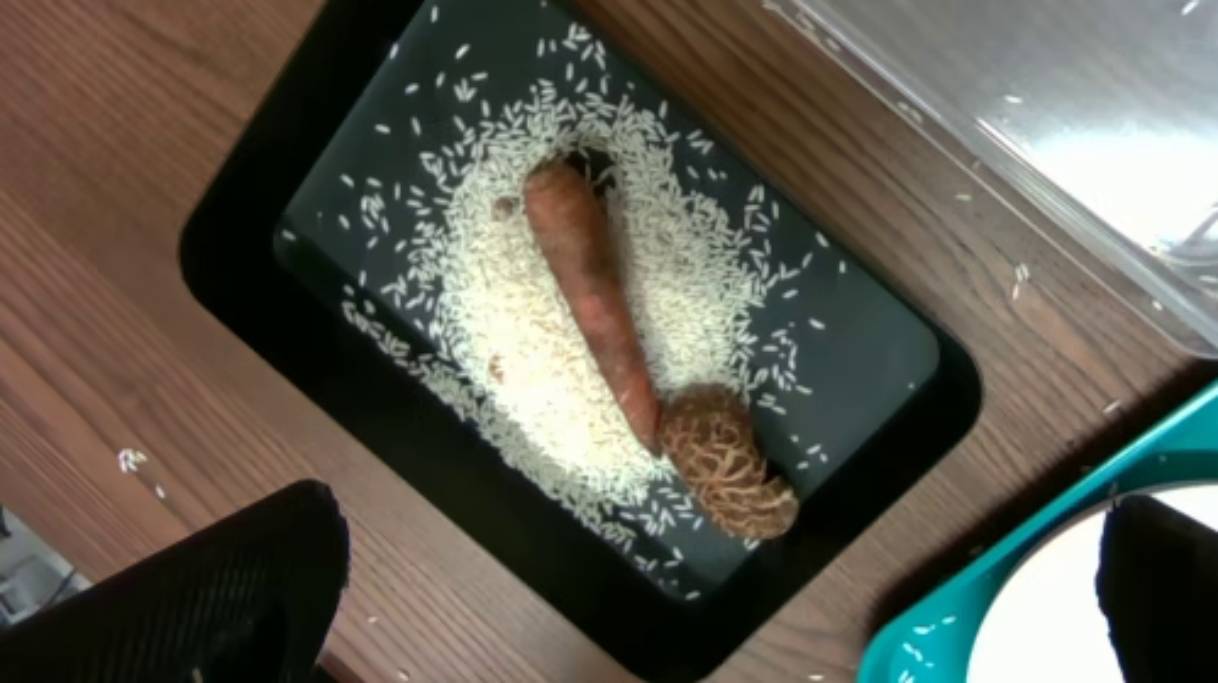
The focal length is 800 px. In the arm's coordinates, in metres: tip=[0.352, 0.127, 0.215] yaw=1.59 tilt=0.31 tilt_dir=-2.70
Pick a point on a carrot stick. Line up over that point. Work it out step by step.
Carrot stick: at (562, 206)
Where the gripper would land: (797, 239)
Error right in the image ≈ -0.087 m
Error up in the image ≈ 0.014 m
Image right, in the arm's axes = (cos(yaw), sin(yaw)) = (cos(1.59), sin(1.59)) = (-0.019, 1.000)
Image up, in the arm's axes = (-sin(yaw), cos(yaw)) = (-1.000, -0.019)
Move = error right * image right + error up * image up = -0.087 * (-0.019, 1.000) + 0.014 * (-1.000, -0.019) = (-0.012, -0.087) m
Target = tip + move = (0.352, 0.127) + (-0.012, -0.087) = (0.340, 0.040) m
Length of the move = sqrt((-0.012)^2 + (-0.087)^2) = 0.088 m
Lined up before moving (within 0.02 m)? 0.088 >= 0.02, so no
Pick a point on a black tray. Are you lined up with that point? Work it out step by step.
Black tray: at (274, 264)
Where the gripper would land: (797, 239)
Error right in the image ≈ -0.228 m
Error up in the image ≈ -0.020 m
Image right, in the arm's axes = (cos(yaw), sin(yaw)) = (cos(1.59), sin(1.59)) = (-0.019, 1.000)
Image up, in the arm's axes = (-sin(yaw), cos(yaw)) = (-1.000, -0.019)
Move = error right * image right + error up * image up = -0.228 * (-0.019, 1.000) + (-0.020) * (-1.000, -0.019) = (0.024, -0.228) m
Target = tip + move = (0.352, 0.127) + (0.024, -0.228) = (0.376, -0.101) m
Length of the move = sqrt(0.024^2 + (-0.228)^2) = 0.229 m
Lined up (within 0.02 m)? 0.229 >= 0.02, so no
